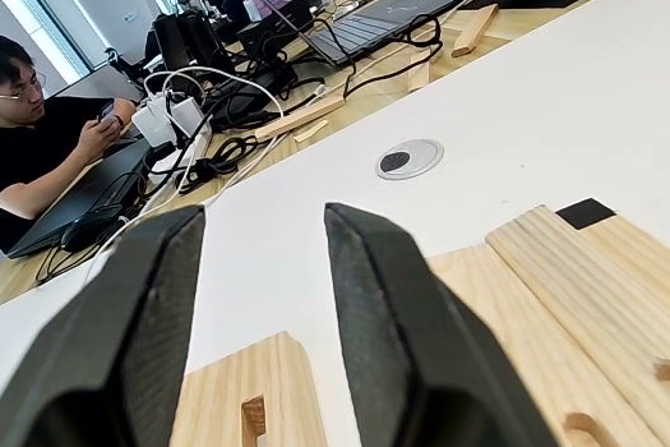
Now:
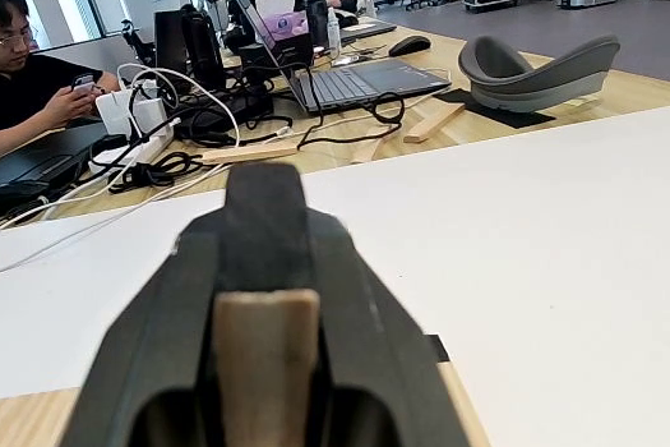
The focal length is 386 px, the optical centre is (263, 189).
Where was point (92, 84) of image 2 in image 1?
[112, 113]
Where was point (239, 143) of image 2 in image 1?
[283, 114]
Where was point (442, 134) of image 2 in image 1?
[487, 38]
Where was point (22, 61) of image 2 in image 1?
[41, 109]
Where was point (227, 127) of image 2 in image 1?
[263, 103]
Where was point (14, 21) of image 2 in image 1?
[22, 73]
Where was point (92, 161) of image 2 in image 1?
[152, 172]
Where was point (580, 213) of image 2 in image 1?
out of view
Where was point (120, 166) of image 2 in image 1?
[181, 168]
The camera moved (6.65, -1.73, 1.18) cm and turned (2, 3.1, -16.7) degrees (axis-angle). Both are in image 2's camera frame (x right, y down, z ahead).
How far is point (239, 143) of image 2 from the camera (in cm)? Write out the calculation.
Same point in image 1: (283, 114)
Lens distortion: small
Without the rotation = (283, 114) rotated by (-2, -3.1, 16.7) degrees = (281, 134)
Shift in x = 281 − 239 = 42 px
Pixels from centre = 281 − 263 = 18 px
Depth = (focal length × move right − pixels from centre × move ahead) / shift = (386 × 6.65 − 18 × 1.18) / 42 = (2566.9 − 21.24) / 42 = 2545.66 / 42 = 60.6 cm
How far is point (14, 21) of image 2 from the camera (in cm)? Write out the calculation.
Same point in image 1: (22, 73)
Lens distortion: small
Without the rotation = (22, 73) rotated by (-2, -3.1, 16.7) degrees = (39, 15)
Shift in x = 39 − 14 = 25 px
Pixels from centre = 39 − 263 = -224 px
Depth = (focal length × move right − pixels from centre × move ahead) / shift = (386 × 6.65 − (-224) × 1.18) / 25 = (2566.9 − (-264.32)) / 25 = 2831.22 / 25 = 113.2 cm
